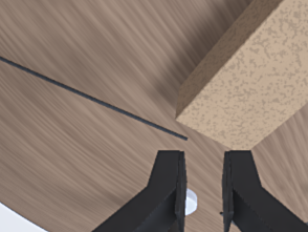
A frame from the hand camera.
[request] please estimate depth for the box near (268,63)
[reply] 16.4cm.
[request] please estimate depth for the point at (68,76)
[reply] 27.2cm.
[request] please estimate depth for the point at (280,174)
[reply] 33.8cm.
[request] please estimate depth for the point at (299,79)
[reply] 16.7cm.
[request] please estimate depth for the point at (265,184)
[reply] 36.0cm.
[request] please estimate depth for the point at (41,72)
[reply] 27.4cm.
